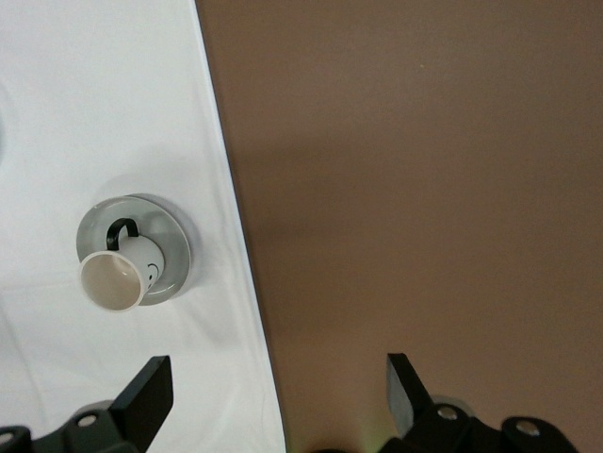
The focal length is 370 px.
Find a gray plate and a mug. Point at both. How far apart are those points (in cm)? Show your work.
Gray plate: pixel (161, 215), depth ≈ 56.2 cm
Mug: pixel (112, 280), depth ≈ 55.2 cm
Gap across the image ≈ 12.2 cm
Depth gap = 56.2 - 55.2 = 1.0 cm
Total distance = √(gap across the image² + depth gap²) = √(12.2² + 1.0²) = 12.2 cm
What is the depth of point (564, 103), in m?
0.478
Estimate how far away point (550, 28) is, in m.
0.454
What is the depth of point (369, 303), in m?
0.588
